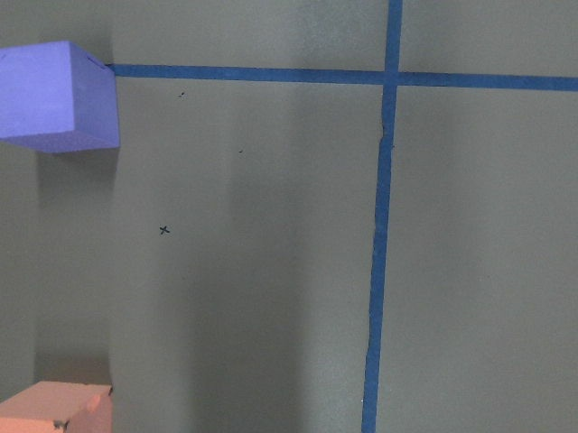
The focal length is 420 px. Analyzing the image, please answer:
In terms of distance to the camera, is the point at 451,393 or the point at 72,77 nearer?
the point at 72,77

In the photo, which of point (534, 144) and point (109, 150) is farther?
point (109, 150)

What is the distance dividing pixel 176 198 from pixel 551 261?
28.4 centimetres

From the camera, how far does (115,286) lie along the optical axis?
0.328 meters

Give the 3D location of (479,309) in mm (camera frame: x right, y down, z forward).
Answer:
(139, 70, 308)

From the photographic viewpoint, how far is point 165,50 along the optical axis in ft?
1.072

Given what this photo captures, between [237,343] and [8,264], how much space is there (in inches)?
7.68

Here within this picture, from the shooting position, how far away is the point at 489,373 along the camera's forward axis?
1.006 feet

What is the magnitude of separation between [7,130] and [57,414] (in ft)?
0.625

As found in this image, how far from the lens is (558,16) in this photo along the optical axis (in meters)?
0.305

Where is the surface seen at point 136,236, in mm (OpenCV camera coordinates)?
(-120, 17, 327)

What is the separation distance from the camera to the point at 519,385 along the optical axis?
1.000ft

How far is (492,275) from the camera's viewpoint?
0.307 meters

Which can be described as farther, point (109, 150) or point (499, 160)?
point (109, 150)

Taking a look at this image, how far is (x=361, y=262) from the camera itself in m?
0.314

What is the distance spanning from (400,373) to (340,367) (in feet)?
0.145

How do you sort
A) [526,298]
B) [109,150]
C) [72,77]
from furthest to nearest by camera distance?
[109,150], [526,298], [72,77]

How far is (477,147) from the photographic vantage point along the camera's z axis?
30.9 cm

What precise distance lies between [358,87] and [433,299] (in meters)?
0.169

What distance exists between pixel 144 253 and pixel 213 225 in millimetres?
58

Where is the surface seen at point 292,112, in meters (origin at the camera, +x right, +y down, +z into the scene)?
(0.002, -0.079, 0.319)

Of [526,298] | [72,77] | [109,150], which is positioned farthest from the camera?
[109,150]

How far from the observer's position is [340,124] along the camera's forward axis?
316 mm
